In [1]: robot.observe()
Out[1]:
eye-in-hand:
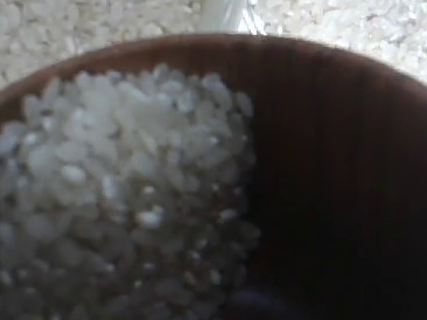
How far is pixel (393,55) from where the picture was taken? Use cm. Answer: 21 centimeters
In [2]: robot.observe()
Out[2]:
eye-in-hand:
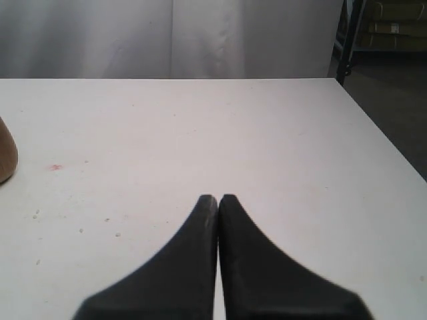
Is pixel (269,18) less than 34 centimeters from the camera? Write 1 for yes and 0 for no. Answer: 0
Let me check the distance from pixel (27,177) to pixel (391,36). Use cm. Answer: 291 centimeters
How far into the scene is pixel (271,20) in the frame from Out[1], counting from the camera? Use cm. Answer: 18 centimeters
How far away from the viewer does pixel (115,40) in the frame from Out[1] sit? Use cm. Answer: 15 centimeters
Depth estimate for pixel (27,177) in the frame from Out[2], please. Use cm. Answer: 41 centimeters
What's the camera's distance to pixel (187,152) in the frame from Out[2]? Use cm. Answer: 46 centimeters
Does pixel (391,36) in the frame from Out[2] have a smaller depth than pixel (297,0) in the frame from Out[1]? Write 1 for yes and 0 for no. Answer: 0
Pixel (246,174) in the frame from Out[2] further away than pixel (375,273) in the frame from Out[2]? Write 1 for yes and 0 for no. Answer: 1
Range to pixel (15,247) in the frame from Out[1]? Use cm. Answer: 9 centimeters
